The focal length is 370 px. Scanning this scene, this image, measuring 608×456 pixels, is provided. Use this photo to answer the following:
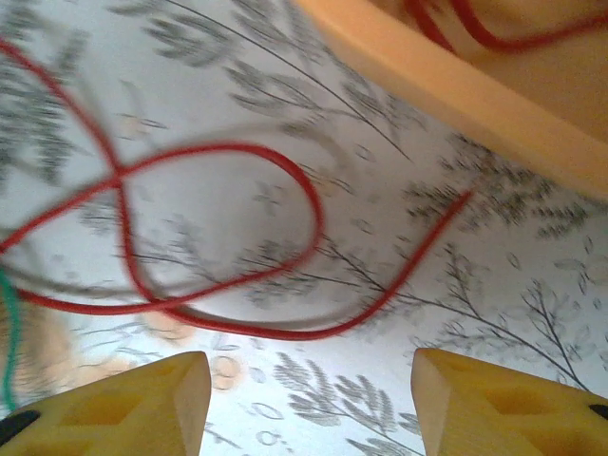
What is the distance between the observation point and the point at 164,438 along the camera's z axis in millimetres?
67

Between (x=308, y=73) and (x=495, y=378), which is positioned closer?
(x=495, y=378)

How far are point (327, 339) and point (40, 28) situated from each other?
5.29 inches

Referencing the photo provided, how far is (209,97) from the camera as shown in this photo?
0.12m

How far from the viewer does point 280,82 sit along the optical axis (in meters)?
0.11

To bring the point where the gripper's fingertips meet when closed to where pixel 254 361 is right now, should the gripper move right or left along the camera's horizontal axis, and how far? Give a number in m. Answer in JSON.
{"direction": "left", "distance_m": 0.020}

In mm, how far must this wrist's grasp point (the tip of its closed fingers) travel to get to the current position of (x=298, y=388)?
44

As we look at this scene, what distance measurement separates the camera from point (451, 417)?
2.77 inches

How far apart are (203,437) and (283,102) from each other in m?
0.12

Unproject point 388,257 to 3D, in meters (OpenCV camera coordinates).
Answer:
(0.027, 0.010, 0.122)

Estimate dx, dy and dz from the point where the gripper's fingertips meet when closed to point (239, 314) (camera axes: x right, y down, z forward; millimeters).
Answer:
(-24, -6, 34)

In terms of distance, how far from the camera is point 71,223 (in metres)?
0.12

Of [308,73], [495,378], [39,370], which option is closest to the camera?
[495,378]

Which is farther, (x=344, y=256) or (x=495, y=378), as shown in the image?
(x=344, y=256)

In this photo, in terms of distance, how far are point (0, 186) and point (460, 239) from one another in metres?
0.15

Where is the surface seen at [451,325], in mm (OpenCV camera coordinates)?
(49, 33, 125)

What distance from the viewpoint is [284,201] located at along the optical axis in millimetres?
120

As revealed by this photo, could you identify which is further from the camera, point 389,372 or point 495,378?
point 389,372

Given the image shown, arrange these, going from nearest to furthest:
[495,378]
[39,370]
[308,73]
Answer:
1. [495,378]
2. [308,73]
3. [39,370]

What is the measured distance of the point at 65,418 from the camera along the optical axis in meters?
0.06

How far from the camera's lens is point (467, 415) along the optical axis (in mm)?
64

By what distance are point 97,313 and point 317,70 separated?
0.362 ft

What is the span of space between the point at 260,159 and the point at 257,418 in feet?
0.30

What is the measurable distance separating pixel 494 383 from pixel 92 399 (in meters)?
0.08

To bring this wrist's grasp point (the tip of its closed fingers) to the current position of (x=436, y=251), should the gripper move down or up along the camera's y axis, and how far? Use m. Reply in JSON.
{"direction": "up", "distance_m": 0.028}

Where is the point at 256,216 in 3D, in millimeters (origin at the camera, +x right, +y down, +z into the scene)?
(-16, -4, 121)

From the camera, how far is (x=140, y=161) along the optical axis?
11.9 centimetres
